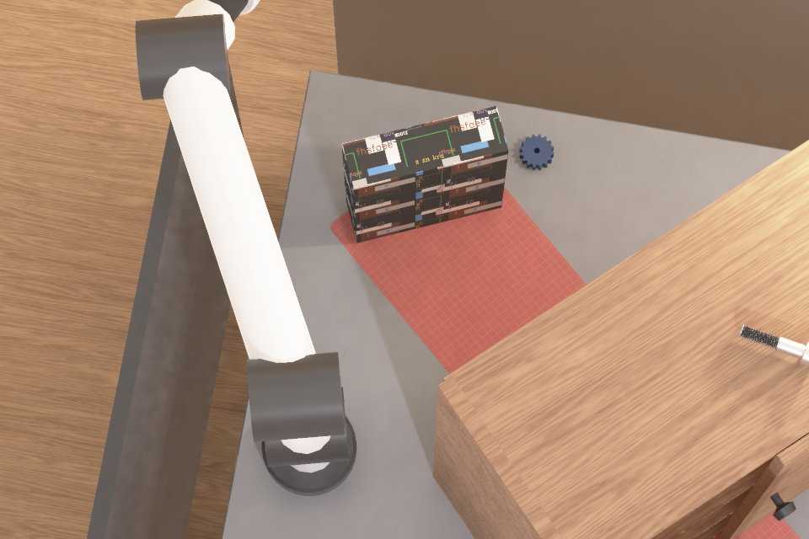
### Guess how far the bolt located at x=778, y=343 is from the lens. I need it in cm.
318 centimeters

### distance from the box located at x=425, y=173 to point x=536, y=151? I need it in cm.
32 centimeters

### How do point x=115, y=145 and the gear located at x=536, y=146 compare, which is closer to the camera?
the gear located at x=536, y=146

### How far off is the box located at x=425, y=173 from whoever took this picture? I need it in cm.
360 centimeters

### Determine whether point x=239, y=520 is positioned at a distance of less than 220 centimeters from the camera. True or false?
false

